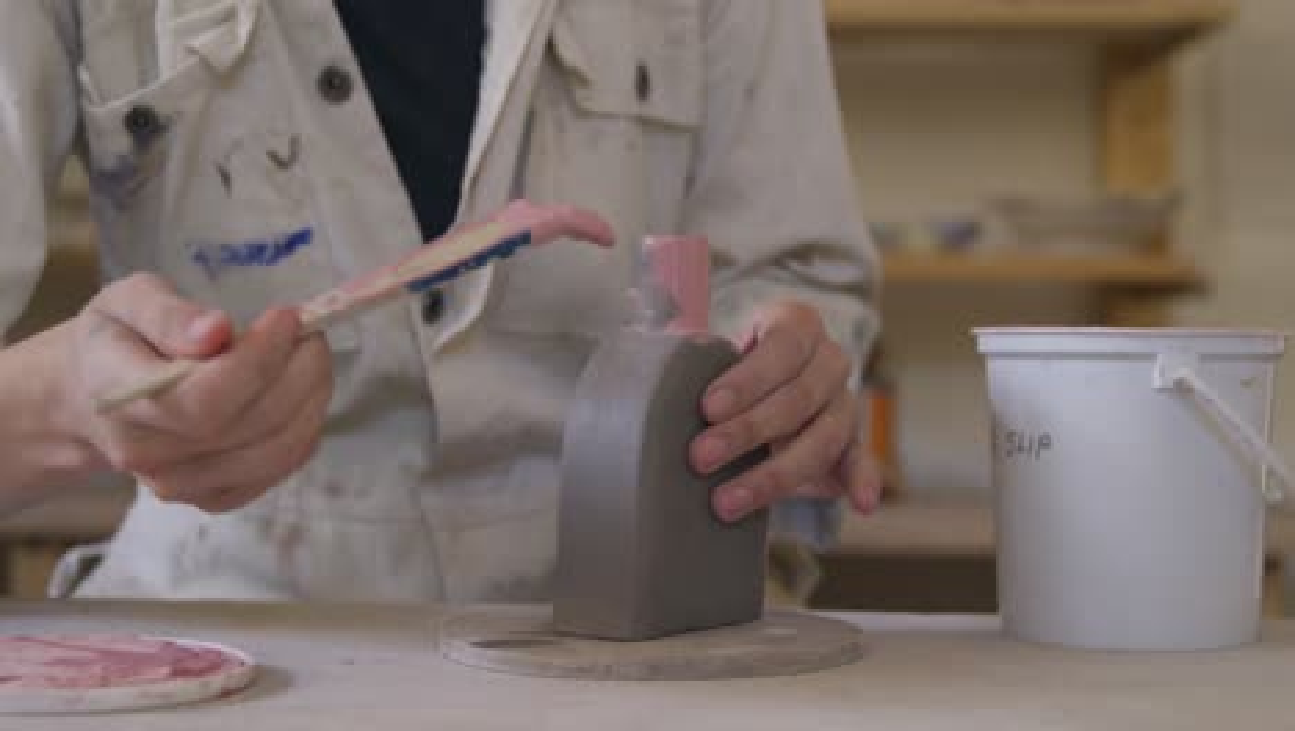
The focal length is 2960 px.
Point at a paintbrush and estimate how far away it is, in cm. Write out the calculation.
Location: (410, 278)
Edges: (95, 405), (588, 211)
Apparent size = √((588 - 95)² + (405 - 211)²) = 530 px
Actual size ≈ 25.0 cm
Distance = focal length × actual size / apparent size = 2960 × 25.0 / 530 = 139.6 cm
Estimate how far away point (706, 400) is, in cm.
147.8
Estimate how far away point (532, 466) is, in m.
1.857
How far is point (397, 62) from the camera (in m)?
1.854
